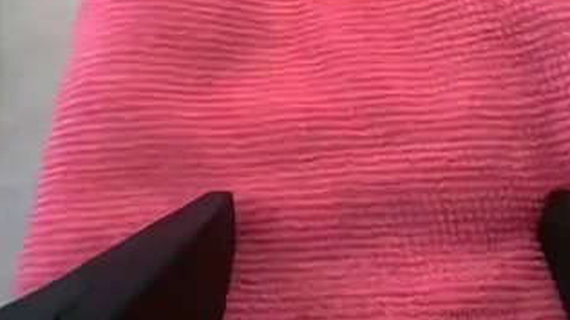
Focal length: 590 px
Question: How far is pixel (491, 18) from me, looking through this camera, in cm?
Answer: 11.3 centimeters.

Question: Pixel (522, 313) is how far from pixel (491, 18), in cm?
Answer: 5.7 centimeters.

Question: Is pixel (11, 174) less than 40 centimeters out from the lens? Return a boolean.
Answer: True

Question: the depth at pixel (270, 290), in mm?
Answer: 111 millimeters.

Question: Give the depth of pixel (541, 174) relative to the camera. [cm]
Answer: 10.3 centimeters.

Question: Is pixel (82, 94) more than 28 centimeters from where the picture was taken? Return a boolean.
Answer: False

